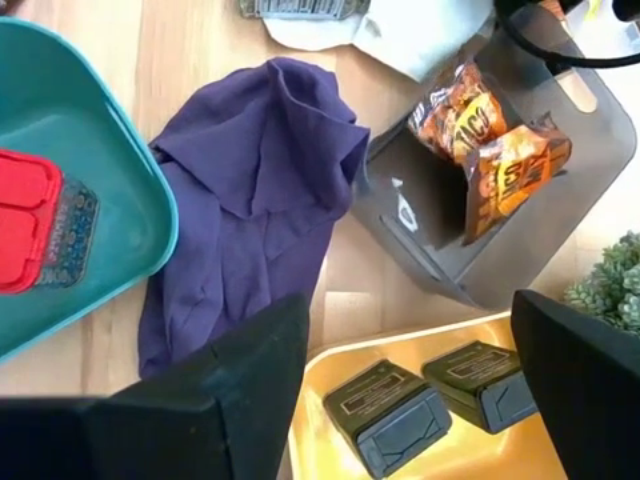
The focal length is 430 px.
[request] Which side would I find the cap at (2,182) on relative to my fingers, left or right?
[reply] left
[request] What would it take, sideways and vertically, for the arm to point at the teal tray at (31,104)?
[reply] left by 21.9 cm and up by 4.1 cm
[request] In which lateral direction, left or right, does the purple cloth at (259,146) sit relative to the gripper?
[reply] left
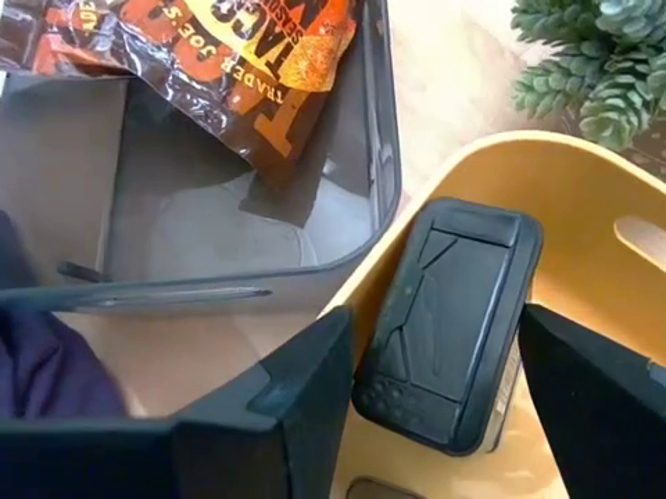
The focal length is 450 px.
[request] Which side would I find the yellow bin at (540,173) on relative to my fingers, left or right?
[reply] right
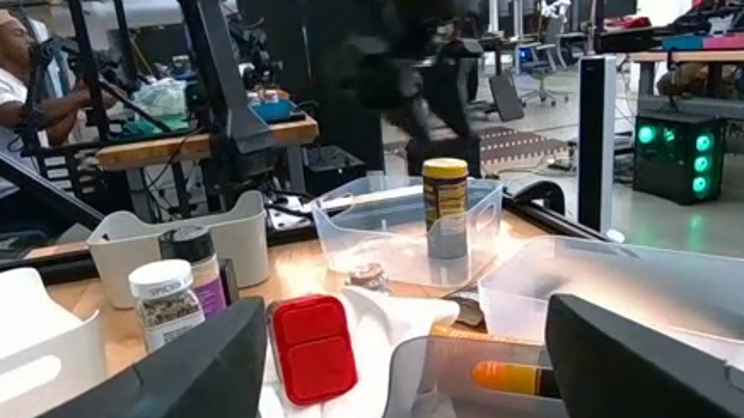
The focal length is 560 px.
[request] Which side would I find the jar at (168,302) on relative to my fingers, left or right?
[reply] left
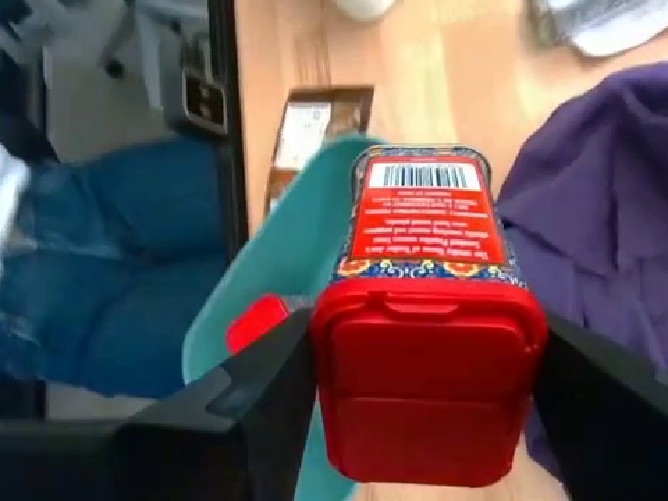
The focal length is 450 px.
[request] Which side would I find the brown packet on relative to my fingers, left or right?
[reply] left
